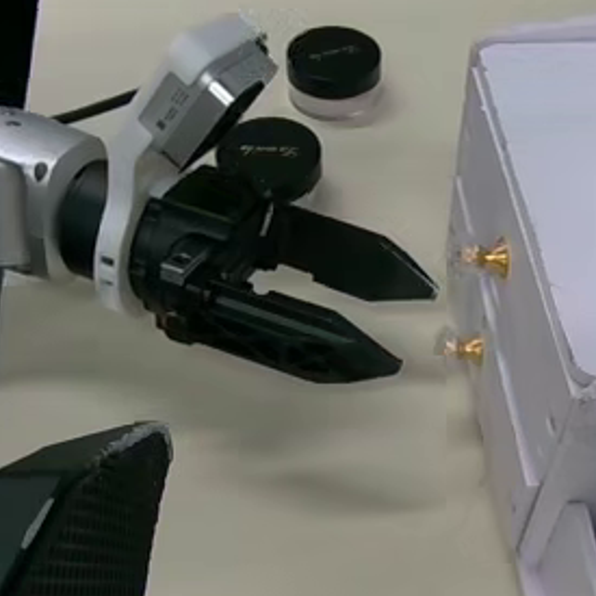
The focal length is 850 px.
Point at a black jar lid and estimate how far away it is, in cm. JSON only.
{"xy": [330, 59], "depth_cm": 45.7}
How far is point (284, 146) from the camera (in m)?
0.415
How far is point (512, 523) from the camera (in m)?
0.302
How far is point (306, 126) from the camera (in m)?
0.422
